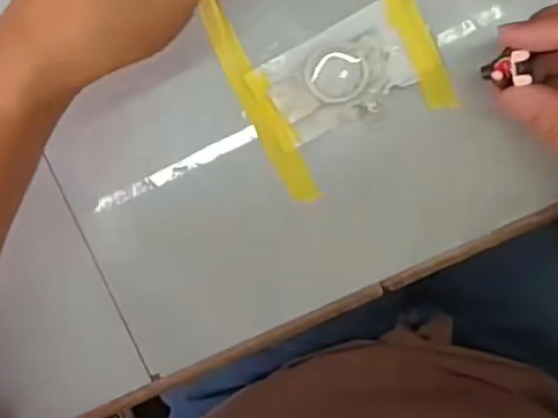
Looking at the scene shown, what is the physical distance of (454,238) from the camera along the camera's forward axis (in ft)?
1.226

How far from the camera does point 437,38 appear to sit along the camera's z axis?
358 millimetres

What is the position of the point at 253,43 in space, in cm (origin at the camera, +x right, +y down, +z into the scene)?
(-1.5, -9.4, 36.1)

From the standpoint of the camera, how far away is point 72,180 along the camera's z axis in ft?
1.220

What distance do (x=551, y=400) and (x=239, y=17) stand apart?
32.3cm

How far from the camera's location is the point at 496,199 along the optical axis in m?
0.367

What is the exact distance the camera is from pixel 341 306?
389 mm

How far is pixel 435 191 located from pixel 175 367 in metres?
0.179

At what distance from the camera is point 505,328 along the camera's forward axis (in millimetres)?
493

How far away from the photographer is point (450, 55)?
0.357 metres

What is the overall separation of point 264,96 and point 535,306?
268mm

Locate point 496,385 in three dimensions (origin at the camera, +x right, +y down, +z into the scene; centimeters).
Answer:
(14.1, 11.5, 46.0)

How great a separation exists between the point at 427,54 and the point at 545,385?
247 mm

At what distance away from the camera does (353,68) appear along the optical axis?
35.0 centimetres

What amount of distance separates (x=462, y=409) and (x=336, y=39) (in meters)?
0.243

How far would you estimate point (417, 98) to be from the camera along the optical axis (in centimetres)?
36.3

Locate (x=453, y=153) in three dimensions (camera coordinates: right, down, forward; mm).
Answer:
(93, -31, 367)

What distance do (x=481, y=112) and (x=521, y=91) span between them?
3.3 centimetres
